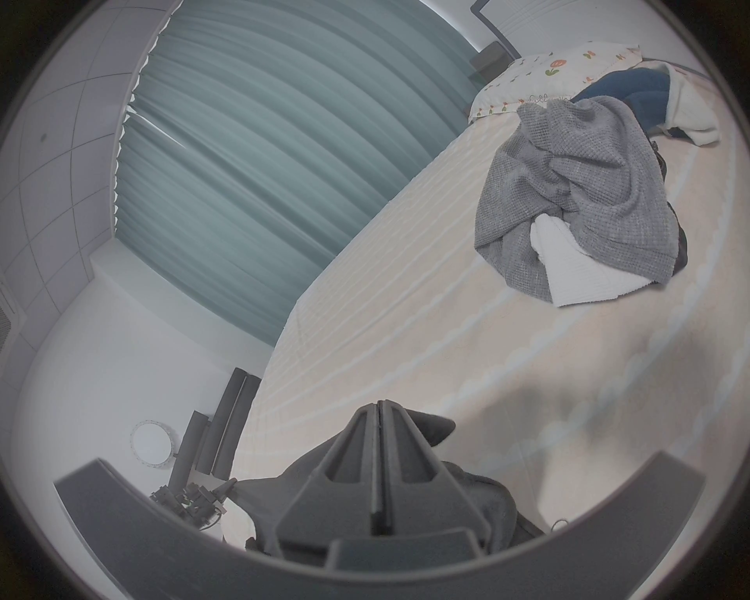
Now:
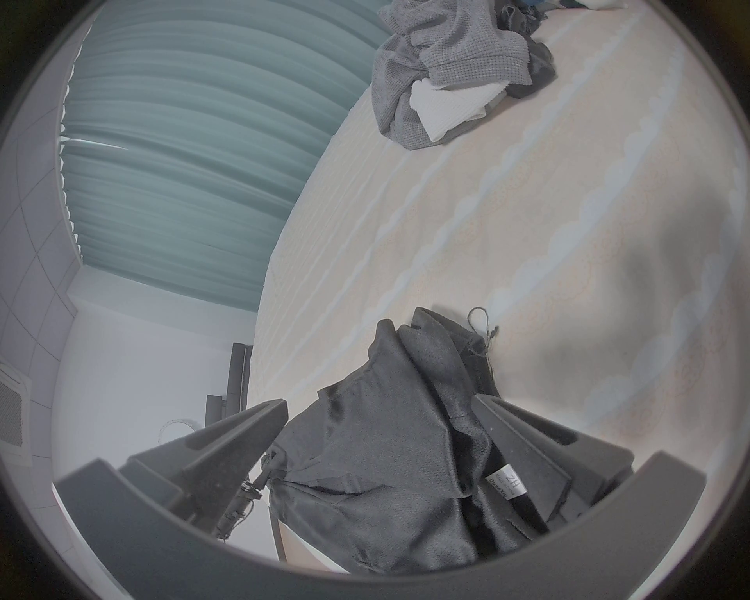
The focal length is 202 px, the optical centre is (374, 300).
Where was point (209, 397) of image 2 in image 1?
[195, 413]
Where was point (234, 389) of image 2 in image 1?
[223, 414]
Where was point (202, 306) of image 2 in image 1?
[216, 322]
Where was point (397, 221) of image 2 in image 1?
[492, 384]
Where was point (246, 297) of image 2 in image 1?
[261, 327]
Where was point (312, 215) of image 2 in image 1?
[360, 289]
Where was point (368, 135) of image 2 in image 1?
[442, 227]
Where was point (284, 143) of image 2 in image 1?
[338, 194]
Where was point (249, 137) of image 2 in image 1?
[306, 179]
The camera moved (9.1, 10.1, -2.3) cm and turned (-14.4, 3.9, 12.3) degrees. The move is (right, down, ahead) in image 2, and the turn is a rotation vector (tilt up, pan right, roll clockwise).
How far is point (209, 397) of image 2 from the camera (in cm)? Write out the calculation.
In image 1: (195, 413)
Lens distortion: too large to triangulate
Depth by eye: about 161.5 cm
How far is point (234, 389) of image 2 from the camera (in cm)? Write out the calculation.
In image 1: (223, 414)
Lens distortion: too large to triangulate
Depth by eye: about 181.7 cm
